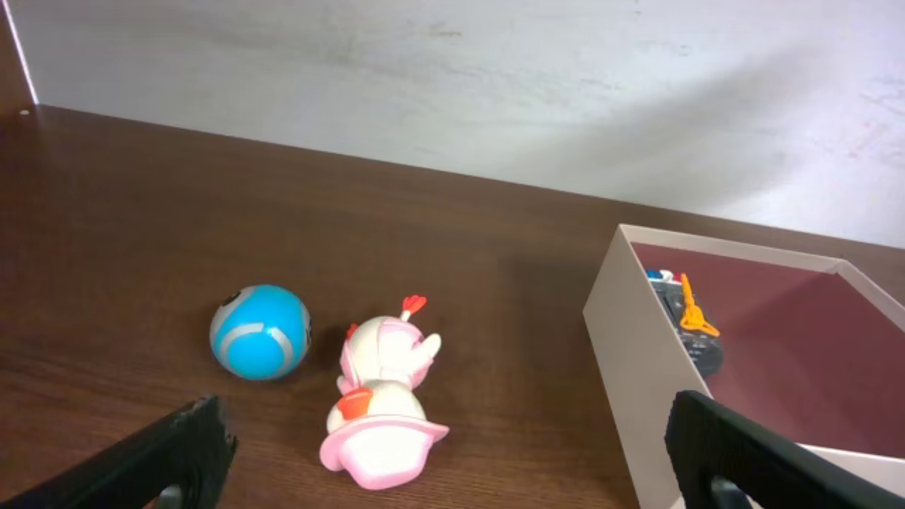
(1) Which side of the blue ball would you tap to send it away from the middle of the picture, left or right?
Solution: right
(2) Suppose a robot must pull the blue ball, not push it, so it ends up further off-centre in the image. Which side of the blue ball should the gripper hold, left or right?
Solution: left
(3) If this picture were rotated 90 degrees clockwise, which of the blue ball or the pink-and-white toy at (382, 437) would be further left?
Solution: the pink-and-white toy
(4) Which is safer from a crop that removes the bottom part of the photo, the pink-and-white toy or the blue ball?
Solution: the blue ball
